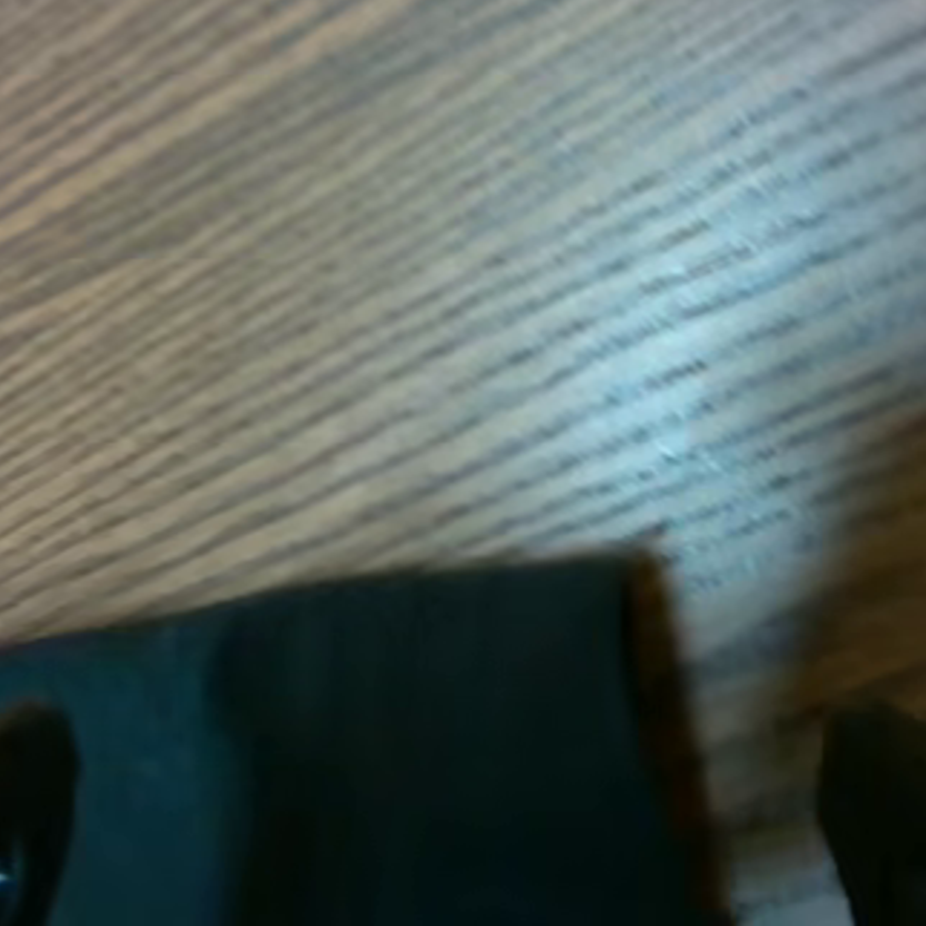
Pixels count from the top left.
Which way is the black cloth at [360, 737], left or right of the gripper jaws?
Left.
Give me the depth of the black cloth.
~12.8 cm.
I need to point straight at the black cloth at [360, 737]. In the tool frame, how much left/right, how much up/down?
1.2 cm left, then 2.3 cm down.
